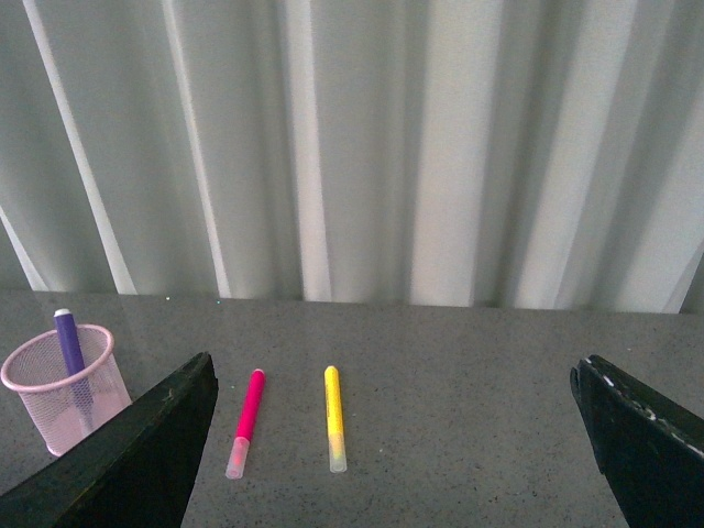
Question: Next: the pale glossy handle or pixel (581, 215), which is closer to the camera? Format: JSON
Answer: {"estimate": null}

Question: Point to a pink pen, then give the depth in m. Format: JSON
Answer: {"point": [244, 420], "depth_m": 0.45}

